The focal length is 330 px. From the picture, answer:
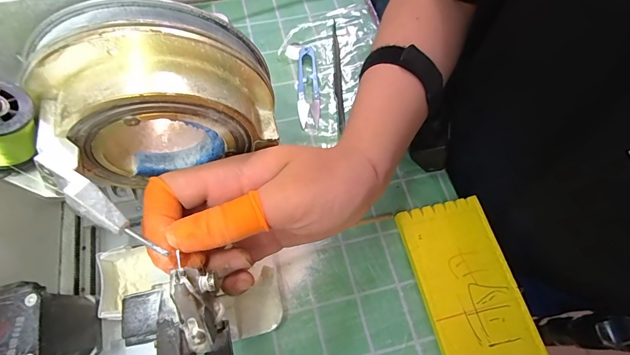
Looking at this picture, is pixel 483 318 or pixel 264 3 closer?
pixel 483 318

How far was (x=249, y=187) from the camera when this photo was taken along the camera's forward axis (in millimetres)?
179

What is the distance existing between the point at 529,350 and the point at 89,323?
33.1 cm

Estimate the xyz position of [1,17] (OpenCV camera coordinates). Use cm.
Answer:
(-13.0, -6.6, 13.6)

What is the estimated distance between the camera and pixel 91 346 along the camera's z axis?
0.697 ft

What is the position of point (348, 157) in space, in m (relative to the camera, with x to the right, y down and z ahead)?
(0.020, -0.012, 0.204)

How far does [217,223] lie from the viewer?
0.166 meters

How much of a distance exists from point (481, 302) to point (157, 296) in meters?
0.253

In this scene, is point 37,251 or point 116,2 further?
point 37,251

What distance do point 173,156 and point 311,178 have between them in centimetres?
8.8

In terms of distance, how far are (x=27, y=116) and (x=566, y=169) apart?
1.227 ft

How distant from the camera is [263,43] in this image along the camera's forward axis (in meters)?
0.398

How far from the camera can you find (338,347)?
10.77 inches

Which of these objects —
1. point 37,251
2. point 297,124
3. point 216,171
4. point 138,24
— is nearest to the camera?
point 138,24

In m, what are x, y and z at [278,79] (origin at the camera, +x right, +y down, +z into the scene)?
(-0.042, -0.112, 0.380)

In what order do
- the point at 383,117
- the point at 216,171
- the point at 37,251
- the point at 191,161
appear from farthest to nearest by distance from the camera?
the point at 37,251, the point at 383,117, the point at 191,161, the point at 216,171

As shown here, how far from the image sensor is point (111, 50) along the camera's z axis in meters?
0.136

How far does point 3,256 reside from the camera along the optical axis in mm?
221

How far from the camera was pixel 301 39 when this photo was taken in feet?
1.330

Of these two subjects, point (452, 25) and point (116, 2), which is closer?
point (116, 2)

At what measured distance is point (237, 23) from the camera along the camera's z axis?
408mm

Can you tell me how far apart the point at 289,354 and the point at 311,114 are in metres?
0.237

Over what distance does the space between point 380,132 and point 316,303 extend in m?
0.158
